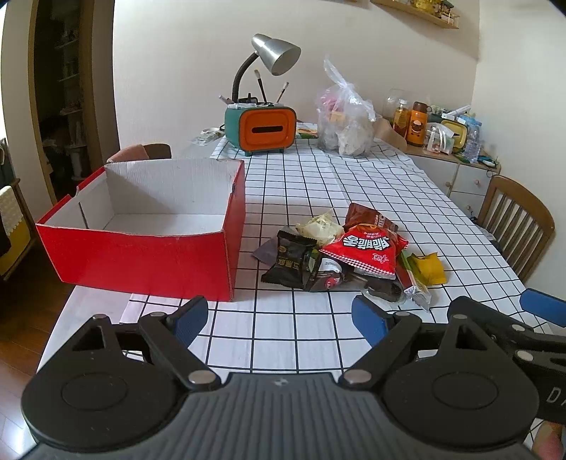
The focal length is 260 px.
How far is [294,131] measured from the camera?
783 mm

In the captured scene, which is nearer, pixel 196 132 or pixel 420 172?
pixel 420 172

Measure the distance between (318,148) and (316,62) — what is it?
1.554 ft

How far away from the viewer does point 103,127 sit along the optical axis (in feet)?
7.23

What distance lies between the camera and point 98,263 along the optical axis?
0.28 metres

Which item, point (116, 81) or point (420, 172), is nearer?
point (420, 172)

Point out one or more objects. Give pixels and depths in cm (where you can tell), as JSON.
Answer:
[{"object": "clear plastic bag", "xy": [345, 120]}, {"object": "yellow packet", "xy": [430, 267], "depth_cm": 36.3}, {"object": "wooden chair", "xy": [517, 219]}, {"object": "pale packet", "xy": [320, 228], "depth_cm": 38.4}, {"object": "brown packet", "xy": [368, 218]}, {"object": "red bag", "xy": [366, 249], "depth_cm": 33.7}]

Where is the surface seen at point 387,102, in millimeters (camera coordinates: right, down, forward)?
(486, -605, 1021)

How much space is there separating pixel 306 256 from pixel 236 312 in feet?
0.40

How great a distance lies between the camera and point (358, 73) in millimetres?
1008

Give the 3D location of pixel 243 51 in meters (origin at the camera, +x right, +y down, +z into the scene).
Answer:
(-0.160, -0.798, 0.937)

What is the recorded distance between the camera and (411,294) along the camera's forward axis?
308 mm

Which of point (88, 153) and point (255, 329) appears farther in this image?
point (88, 153)

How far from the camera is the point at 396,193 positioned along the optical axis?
62.5 centimetres

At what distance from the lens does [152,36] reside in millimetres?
843

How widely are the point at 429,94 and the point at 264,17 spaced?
879 millimetres

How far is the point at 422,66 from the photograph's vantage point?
97.1cm

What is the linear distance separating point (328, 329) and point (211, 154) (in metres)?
0.66
